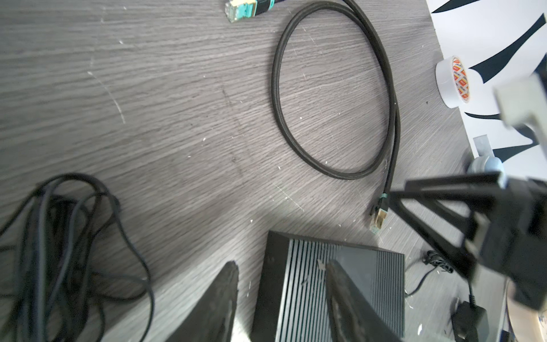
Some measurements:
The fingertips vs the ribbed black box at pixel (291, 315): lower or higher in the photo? higher
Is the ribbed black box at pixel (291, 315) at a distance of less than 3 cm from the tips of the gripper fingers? no
